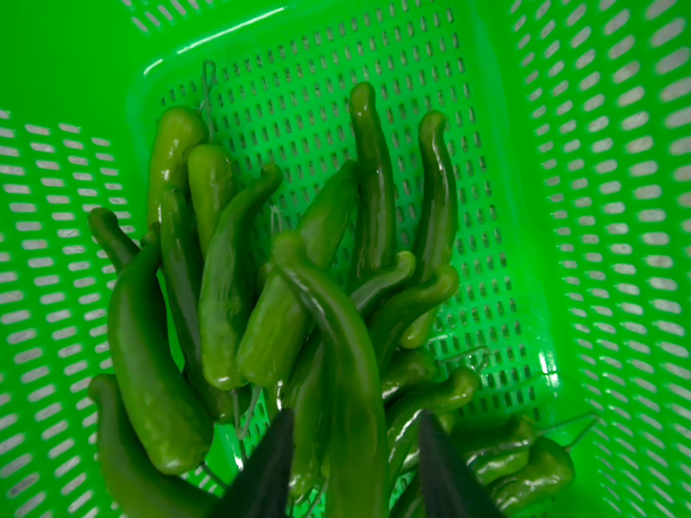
gap between jaw tips and the basket at (638, 223), in centimetres? Answer in JSON.
Answer: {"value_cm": 11.2}
